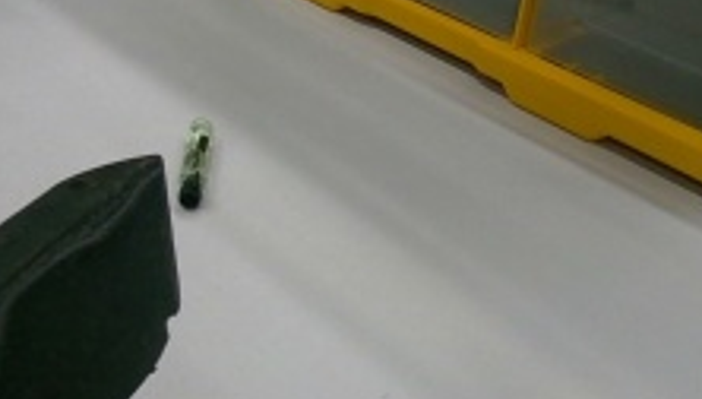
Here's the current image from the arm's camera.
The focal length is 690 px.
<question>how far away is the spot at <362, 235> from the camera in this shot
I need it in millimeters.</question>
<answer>About 262 mm.</answer>
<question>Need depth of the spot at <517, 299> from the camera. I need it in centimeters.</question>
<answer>About 24.0 cm.</answer>
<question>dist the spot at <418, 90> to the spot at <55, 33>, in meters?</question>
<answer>About 0.191 m.</answer>
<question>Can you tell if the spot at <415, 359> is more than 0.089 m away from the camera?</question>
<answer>Yes.</answer>
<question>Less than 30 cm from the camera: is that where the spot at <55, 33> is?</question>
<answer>No.</answer>
